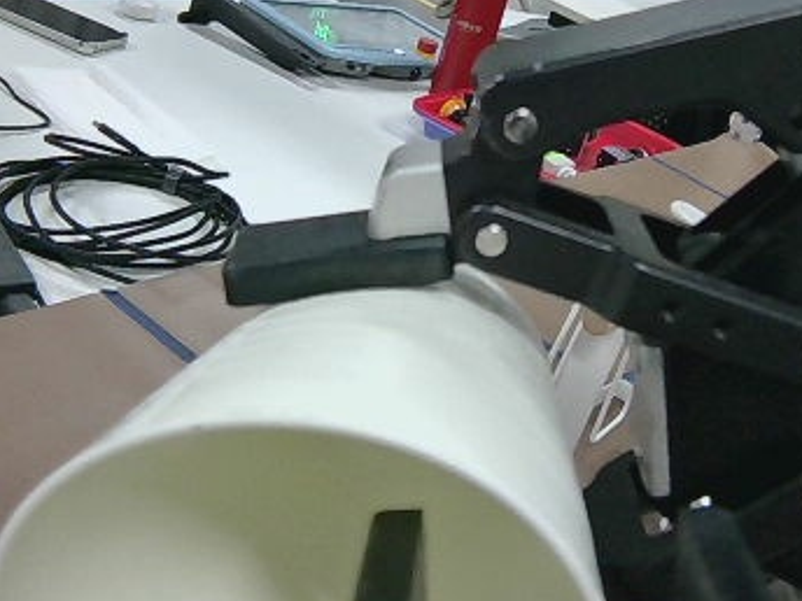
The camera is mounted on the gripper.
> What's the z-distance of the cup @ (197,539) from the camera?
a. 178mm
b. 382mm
a
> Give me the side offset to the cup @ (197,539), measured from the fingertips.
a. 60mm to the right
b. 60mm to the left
b
